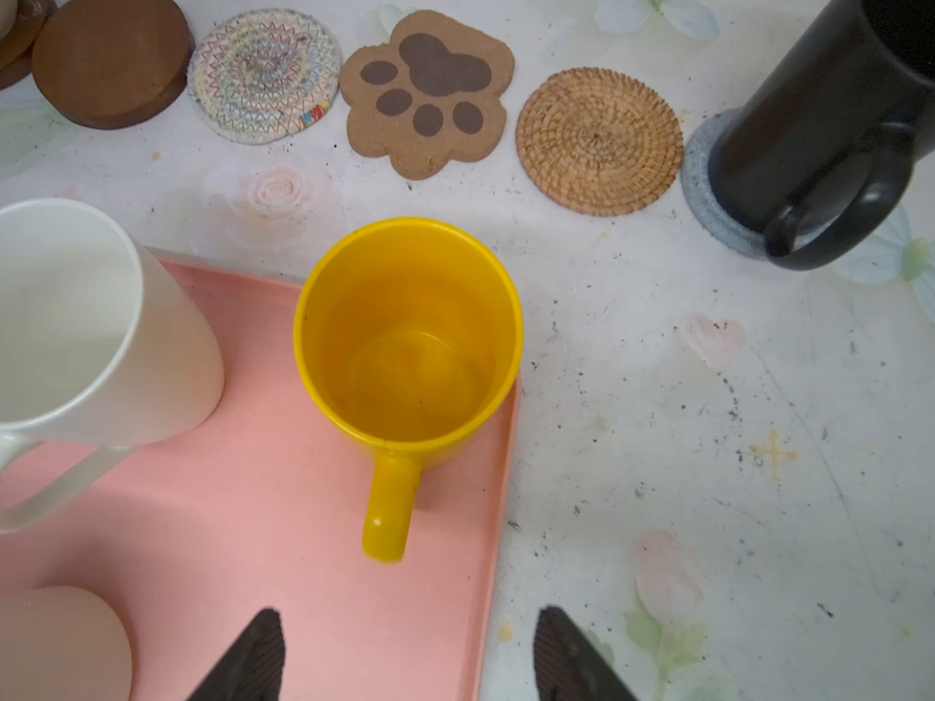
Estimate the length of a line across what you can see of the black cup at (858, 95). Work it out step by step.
Physical size ≈ 7.8 cm
Opposite edges: (802, 35), (918, 160)
Apparent size = sqrt((918 - 802)^2 + (160 - 35)^2) = 171 px
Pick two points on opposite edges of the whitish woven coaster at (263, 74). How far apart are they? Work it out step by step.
Physical size ≈ 10.5 cm
Opposite edges: (198, 108), (335, 39)
Apparent size = sqrt((335 - 198)^2 + (108 - 39)^2) = 153 px
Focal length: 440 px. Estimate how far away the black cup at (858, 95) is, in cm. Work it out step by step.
Distance from the camera = focal length * physical size / apparent size = 440 * 7.8 / 171 = 20.1 cm
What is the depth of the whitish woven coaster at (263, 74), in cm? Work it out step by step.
Distance from the camera = focal length * physical size / apparent size = 440 * 10.5 / 153 = 30.2 cm
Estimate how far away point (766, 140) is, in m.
0.233
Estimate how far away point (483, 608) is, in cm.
21.3
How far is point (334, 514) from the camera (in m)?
0.233
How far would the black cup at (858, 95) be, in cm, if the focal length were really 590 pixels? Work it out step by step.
Distance from the camera = focal length * physical size / apparent size = 590 * 7.8 / 171 = 26.9 cm
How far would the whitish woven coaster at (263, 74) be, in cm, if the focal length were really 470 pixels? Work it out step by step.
Distance from the camera = focal length * physical size / apparent size = 470 * 10.5 / 153 = 32.3 cm
